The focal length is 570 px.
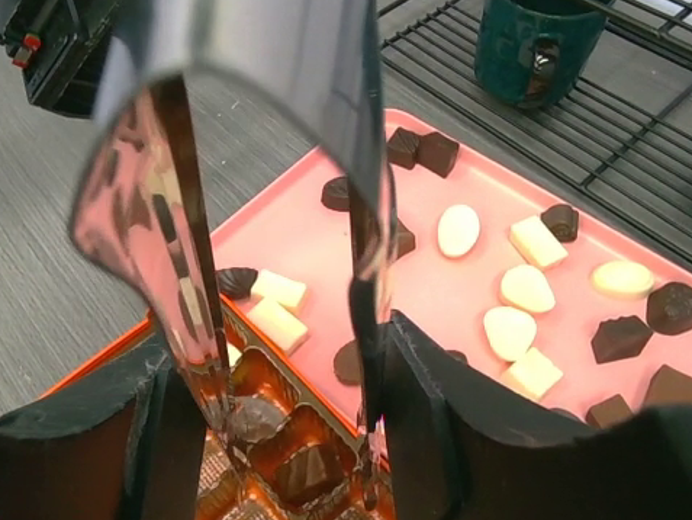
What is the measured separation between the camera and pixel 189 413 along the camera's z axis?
0.363 ft

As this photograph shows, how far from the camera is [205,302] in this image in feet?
0.30

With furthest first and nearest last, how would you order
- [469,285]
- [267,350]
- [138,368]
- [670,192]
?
[670,192] > [469,285] > [267,350] > [138,368]

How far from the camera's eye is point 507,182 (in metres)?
0.43

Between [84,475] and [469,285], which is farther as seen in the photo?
[469,285]

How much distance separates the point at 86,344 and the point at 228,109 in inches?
9.09

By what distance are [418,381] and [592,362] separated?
292mm

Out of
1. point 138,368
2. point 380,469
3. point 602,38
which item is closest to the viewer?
point 138,368

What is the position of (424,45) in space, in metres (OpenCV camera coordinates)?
(0.071, -0.195, 0.519)

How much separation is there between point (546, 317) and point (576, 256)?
0.175ft

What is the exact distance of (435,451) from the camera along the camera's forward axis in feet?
0.28

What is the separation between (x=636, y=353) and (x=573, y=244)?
8.4 cm

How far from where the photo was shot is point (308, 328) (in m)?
0.36

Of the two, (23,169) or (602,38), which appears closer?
(23,169)

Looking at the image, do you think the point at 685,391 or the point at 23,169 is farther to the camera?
the point at 23,169

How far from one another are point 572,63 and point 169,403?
413 mm

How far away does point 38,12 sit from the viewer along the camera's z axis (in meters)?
0.28

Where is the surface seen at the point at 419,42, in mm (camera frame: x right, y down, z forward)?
(67, -198, 521)

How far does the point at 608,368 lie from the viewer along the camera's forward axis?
35.2 cm

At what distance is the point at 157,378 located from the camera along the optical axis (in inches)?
3.65

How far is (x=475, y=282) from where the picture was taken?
0.39 meters

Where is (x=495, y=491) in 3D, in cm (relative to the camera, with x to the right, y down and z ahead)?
(1.6, 2.4, 6.1)

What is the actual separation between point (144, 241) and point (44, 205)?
0.42 m
